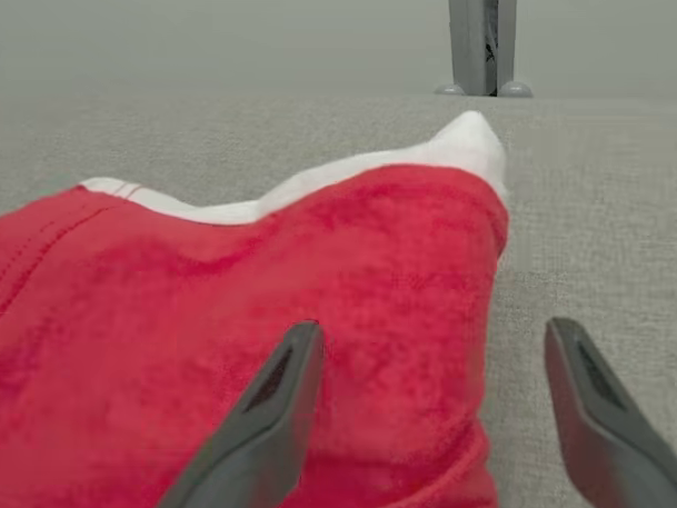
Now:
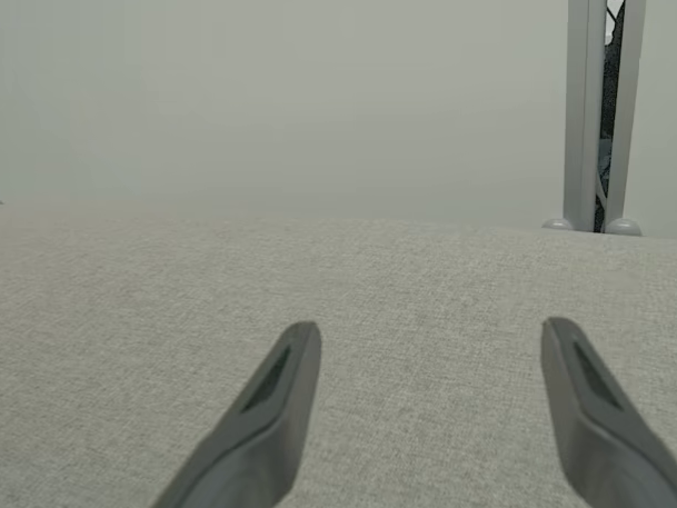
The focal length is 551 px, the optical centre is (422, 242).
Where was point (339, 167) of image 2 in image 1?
[209, 36]
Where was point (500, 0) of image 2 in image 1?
out of view
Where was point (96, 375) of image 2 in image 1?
out of view
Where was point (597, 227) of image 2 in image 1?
[490, 90]
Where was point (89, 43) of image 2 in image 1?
out of view
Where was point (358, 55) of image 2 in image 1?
out of view
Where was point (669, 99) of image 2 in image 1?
out of view
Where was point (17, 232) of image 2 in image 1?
out of view
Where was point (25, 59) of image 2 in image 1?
out of view
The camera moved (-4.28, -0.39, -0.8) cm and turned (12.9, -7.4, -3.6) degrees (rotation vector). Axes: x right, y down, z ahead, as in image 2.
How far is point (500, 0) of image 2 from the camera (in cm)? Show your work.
In image 1: out of view, so can't triangulate
Depth ≈ 54.0 cm
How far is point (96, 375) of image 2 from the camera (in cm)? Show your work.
In image 1: out of view, so can't triangulate
Depth ≈ 23.9 cm
